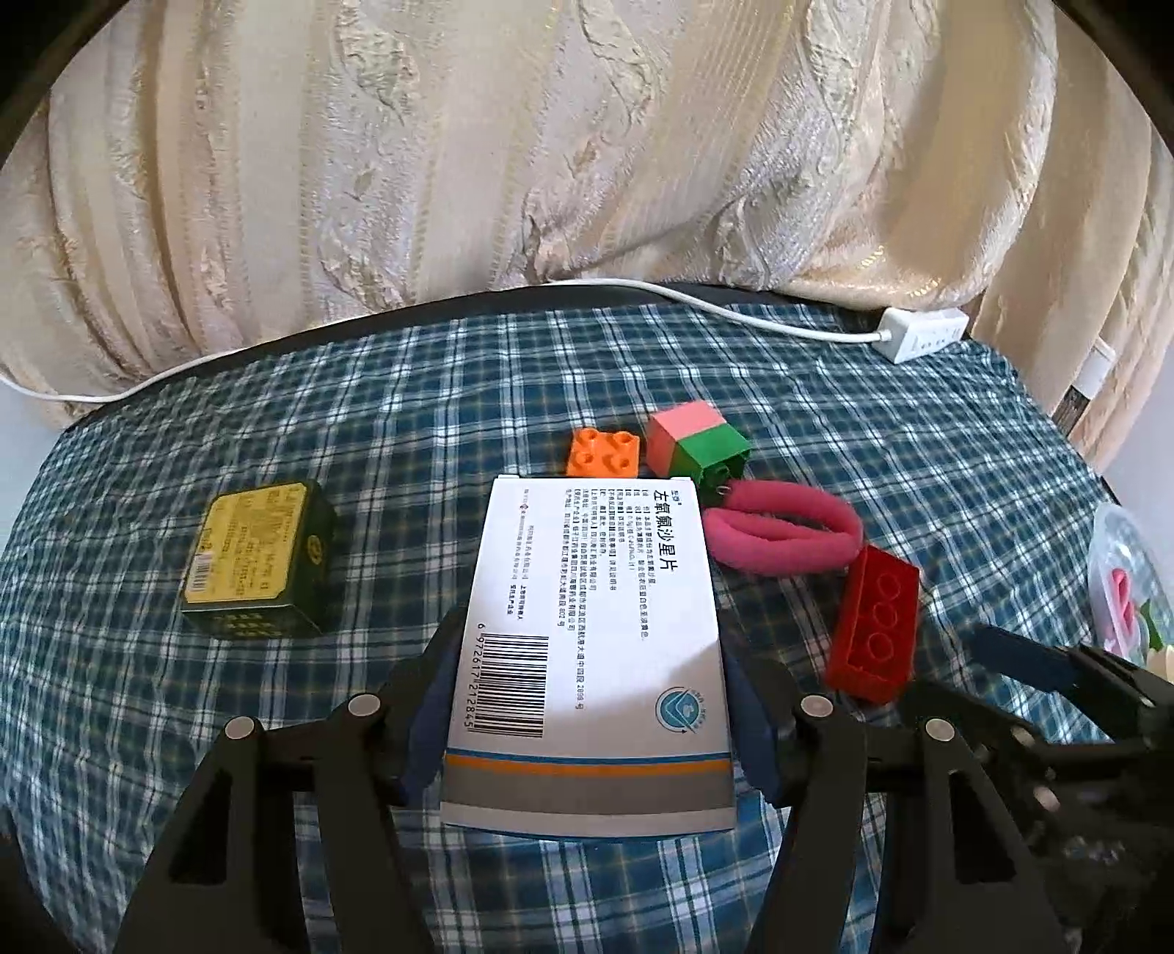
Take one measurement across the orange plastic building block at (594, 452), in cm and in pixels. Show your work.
True span ≈ 3.2 cm
Edge pixels: (570, 451), (638, 455)
Span in the image = √((638 − 570)² + (455 − 451)²) = 68 px
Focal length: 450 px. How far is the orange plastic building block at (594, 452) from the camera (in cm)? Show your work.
Distance from the camera = focal length × true span / span in the image = 450 × 3.2 / 68 = 21.2 cm
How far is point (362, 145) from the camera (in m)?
0.22
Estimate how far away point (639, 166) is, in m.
0.27
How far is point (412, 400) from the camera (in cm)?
26.1
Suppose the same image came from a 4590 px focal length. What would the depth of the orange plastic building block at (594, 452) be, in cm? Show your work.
Distance from the camera = focal length × true span / span in the image = 4590 × 3.2 / 68 = 216.0 cm
